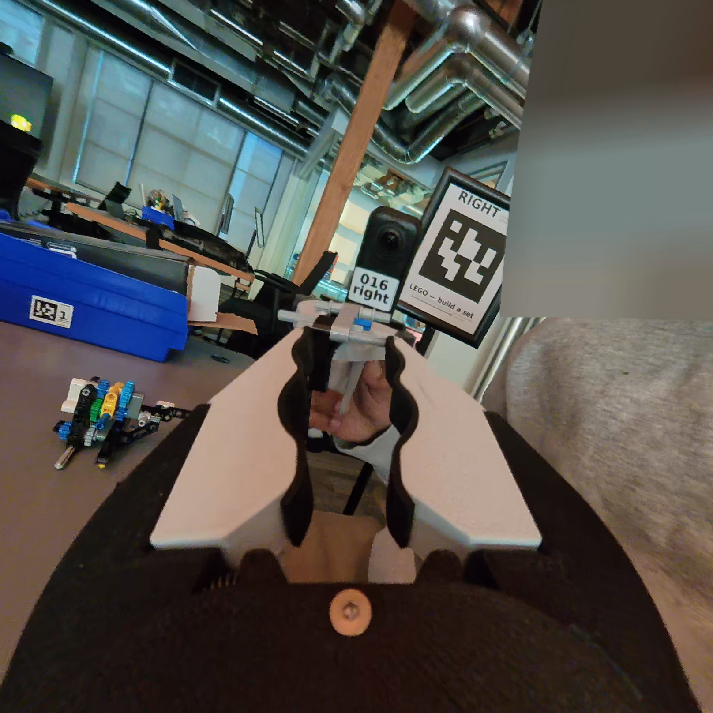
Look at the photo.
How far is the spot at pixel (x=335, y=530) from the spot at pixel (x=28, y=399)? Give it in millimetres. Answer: Going straight from the spot at pixel (x=335, y=530) to the spot at pixel (x=28, y=399) covers 290 mm.
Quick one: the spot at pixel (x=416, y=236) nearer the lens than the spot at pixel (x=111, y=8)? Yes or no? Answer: yes
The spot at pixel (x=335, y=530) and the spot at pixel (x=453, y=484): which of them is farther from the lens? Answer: Between the spot at pixel (x=335, y=530) and the spot at pixel (x=453, y=484), the greater distance from the camera belongs to the spot at pixel (x=335, y=530).
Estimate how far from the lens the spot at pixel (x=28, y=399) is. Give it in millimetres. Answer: The distance from the camera to the spot at pixel (x=28, y=399) is 306 mm.
